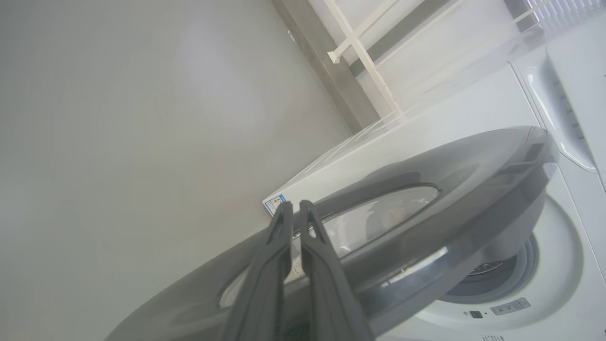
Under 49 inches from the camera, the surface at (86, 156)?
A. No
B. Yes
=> B.
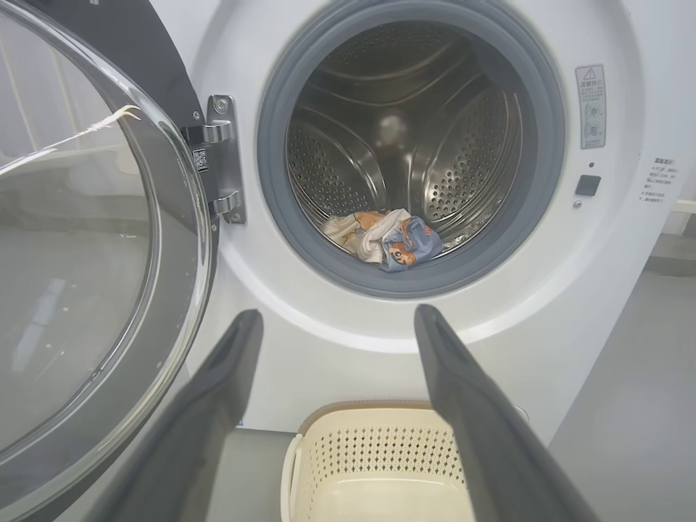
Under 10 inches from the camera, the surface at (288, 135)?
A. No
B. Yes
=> A.
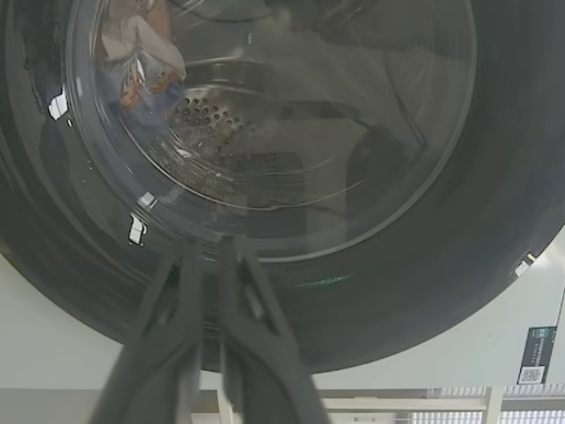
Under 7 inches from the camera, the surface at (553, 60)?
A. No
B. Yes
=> A.
